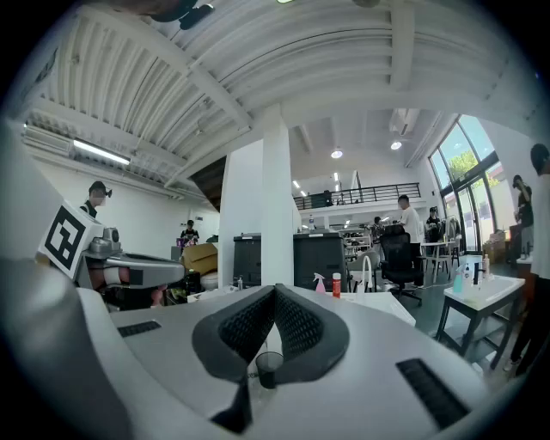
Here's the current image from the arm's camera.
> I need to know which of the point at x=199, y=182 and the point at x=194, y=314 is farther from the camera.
The point at x=199, y=182 is farther.
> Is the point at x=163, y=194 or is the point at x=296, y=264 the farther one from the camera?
It's the point at x=163, y=194.
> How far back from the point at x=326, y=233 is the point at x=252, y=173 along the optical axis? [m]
Depth difference is 1.15 m.
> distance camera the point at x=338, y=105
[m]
Its depth is about 1.04 m.
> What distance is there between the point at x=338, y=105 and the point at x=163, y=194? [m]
Estimated: 4.34 m.
